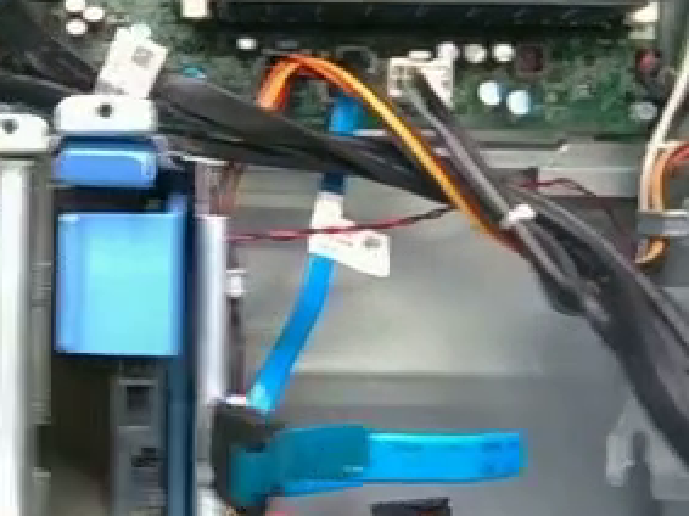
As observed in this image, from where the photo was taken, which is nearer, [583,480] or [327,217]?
[327,217]

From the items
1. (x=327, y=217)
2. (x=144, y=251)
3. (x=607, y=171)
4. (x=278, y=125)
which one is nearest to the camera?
(x=144, y=251)

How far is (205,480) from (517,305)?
0.615ft

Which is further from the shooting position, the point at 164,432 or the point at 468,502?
the point at 468,502

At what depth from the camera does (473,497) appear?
350mm

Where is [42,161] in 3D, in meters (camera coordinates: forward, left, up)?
(0.177, 0.057, 0.018)

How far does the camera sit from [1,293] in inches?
6.96

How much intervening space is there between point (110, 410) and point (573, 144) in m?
0.21

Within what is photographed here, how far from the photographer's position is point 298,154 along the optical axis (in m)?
0.27

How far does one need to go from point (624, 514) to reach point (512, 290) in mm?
86

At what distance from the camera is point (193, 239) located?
0.19 metres

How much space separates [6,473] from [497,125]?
0.21 metres

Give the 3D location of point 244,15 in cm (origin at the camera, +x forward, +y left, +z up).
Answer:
(30.4, 3.2, 7.7)

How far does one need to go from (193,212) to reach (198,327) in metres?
0.02

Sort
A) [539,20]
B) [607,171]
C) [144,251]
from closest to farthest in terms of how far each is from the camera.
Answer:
[144,251] → [539,20] → [607,171]

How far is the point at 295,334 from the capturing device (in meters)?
0.27

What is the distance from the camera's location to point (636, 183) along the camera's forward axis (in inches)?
13.49

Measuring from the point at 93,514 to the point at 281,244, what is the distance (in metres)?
0.17

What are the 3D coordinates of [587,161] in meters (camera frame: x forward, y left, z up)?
(0.344, -0.082, 0.033)

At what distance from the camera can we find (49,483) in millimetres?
181

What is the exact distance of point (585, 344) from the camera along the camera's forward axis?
0.35m

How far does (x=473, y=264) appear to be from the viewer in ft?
1.15
